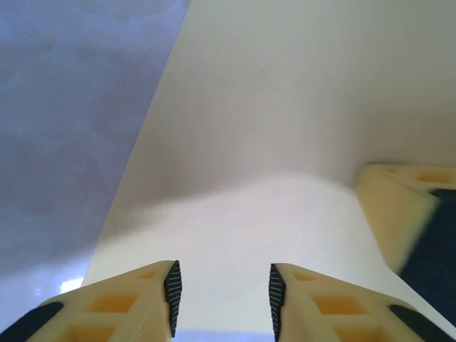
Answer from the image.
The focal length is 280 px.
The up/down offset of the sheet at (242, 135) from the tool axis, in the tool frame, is 0.034 meters up.
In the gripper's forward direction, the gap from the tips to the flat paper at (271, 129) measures 0.051 meters.
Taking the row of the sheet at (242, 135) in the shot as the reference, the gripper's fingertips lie below it.
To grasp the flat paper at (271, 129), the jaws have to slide right.
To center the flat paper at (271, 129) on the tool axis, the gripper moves 0.020 meters right and 0.035 meters up.
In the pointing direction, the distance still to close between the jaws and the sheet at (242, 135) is 0.045 meters.
